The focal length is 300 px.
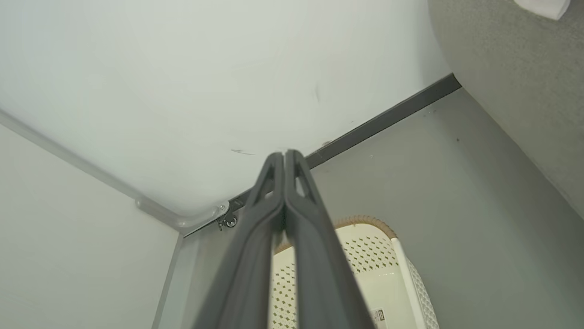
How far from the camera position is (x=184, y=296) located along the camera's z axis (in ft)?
2.797

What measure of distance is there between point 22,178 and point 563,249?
3.274 feet

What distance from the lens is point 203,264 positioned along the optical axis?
0.897 m

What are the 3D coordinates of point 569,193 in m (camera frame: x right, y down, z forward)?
(0.282, 0.029, 0.318)

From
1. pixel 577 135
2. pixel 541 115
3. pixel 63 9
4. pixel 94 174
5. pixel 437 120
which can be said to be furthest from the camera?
pixel 94 174

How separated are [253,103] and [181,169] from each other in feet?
1.003

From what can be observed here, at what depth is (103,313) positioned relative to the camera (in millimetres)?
663

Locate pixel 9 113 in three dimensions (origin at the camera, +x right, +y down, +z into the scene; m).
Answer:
(-0.677, -0.121, 0.649)

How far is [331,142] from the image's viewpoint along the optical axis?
754mm

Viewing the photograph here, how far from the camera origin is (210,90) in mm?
635

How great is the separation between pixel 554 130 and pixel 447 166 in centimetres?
32.2

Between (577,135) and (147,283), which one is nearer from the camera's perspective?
(577,135)

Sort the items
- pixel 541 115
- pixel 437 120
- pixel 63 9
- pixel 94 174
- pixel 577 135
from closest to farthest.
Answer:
pixel 577 135, pixel 541 115, pixel 63 9, pixel 437 120, pixel 94 174

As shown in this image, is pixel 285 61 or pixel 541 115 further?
pixel 285 61

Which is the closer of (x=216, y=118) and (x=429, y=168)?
(x=429, y=168)

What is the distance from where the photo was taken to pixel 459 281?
0.470 meters

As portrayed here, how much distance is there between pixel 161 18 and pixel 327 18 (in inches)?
11.92

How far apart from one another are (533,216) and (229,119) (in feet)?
1.904

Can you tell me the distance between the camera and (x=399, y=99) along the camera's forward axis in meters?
0.670

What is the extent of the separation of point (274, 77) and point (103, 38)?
0.344 m

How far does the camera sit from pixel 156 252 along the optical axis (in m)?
0.836

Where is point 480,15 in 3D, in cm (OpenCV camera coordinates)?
(20.0, -15.8, 32.1)

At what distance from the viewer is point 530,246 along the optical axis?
1.445 ft
